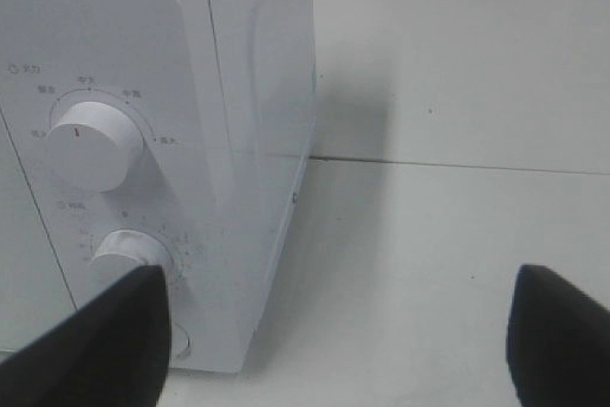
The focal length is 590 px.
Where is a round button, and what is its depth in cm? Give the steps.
Location: (95, 144)
Endpoints: (69, 183), (116, 109)
Size in pixels = √((116 − 69)² + (183 − 109)²) = 88 px
Actual size ≈ 4.1 cm
Distance = focal length × actual size / size in pixels = 590 × 4.1 / 88 = 27.5 cm
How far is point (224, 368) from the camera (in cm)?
36.1
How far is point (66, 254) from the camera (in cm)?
32.1
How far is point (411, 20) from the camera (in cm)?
88.4
